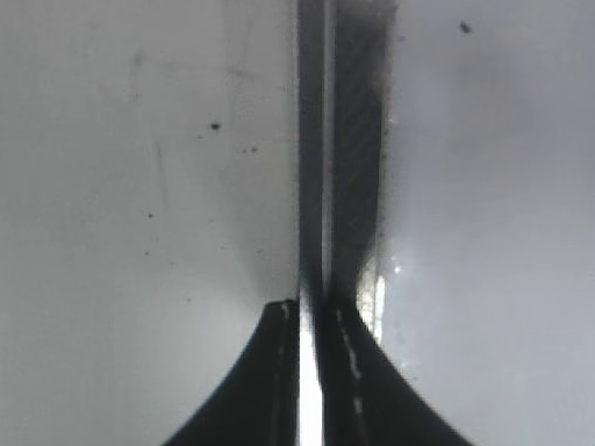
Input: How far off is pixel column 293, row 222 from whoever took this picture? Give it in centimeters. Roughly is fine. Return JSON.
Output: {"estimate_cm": 12}
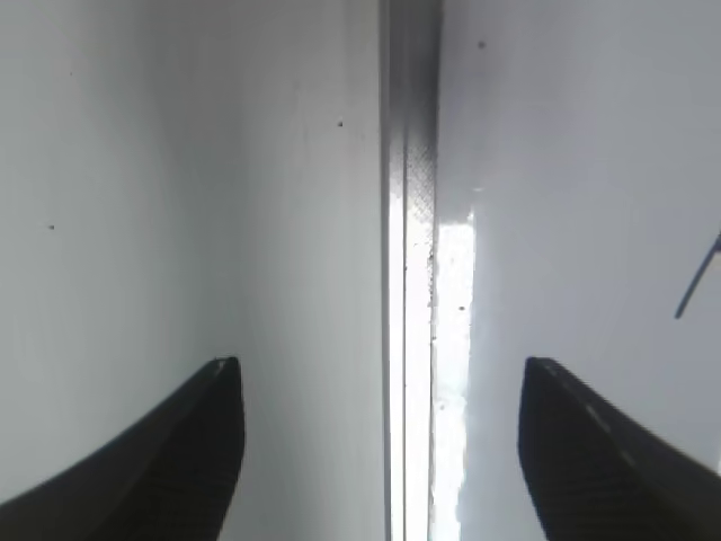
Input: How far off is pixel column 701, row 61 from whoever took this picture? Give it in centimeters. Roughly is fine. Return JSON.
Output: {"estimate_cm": 18}
